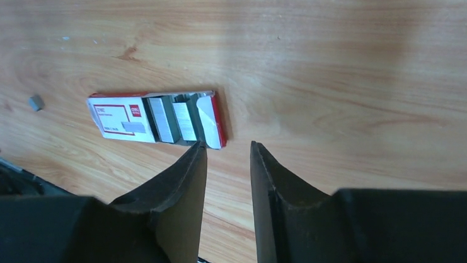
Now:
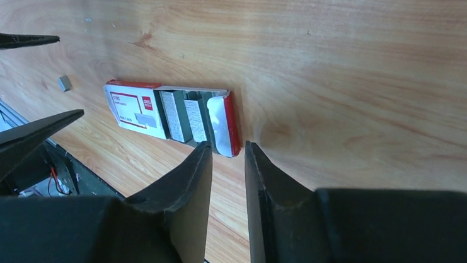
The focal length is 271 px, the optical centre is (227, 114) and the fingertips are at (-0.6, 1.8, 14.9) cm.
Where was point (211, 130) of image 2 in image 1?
[200, 128]
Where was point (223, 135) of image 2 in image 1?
[212, 131]
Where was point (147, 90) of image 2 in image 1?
[135, 98]
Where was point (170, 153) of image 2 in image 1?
[158, 157]
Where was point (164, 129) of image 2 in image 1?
[153, 133]
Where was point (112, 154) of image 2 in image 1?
[92, 169]
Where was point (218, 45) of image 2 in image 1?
[202, 53]
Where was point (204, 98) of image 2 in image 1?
[192, 99]
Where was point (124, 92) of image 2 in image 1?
[110, 103]
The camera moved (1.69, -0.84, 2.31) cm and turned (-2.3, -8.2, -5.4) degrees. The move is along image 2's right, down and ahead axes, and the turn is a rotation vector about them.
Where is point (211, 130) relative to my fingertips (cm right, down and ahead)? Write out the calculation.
Same point in image 1: (200, 128)
Lens distortion: small
Corrected for the turn = (200, 128) rotated by (2.3, 8.2, 5.4) degrees = (238, 116)
Shift in x = 238 - 211 = 27 px
Pixels from centre = 238 - 227 = 11 px
Depth = (focal length * move right - pixels from centre * move ahead) / shift = (271 * 1.69 - 11 * 2.31) / 27 = (457.99 - 25.41) / 27 = 432.58 / 27 = 16.0 cm
Right of the camera = (x - centre x) * depth / focal length = (211 - 227) * 16.0 / 271 = -0.9 cm
Down from the camera = (y - centre y) * depth / focal length = (130 - 114) * 16.0 / 271 = 0.9 cm
From the fingertips = (right, down, depth) - fingertips = (-0.9, 0.9, 16.0) - (-0.6, 1.8, 14.9) = (-0.3, -0.9, 1.1) cm
Between the fingers? maybe
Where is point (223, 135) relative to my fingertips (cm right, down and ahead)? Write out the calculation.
Same point in image 1: (212, 131)
Lens distortion: small
Corrected for the turn = (212, 131) rotated by (2.3, 8.2, 5.4) degrees = (250, 120)
Shift in x = 250 - 223 = 27 px
Pixels from centre = 250 - 227 = 23 px
Depth = (focal length * move right - pixels from centre * move ahead) / shift = (271 * 1.69 - 23 * 2.31) / 27 = (457.99 - 53.13) / 27 = 404.86 / 27 = 15.0 cm
Right of the camera = (x - centre x) * depth / focal length = (223 - 227) * 15.0 / 271 = -0.2 cm
Down from the camera = (y - centre y) * depth / focal length = (135 - 114) * 15.0 / 271 = 1.2 cm
From the fingertips = (right, down, depth) - fingertips = (-0.2, 1.2, 15.0) - (-0.6, 1.8, 14.9) = (0.4, -0.6, 0.1) cm
Between the fingers? maybe
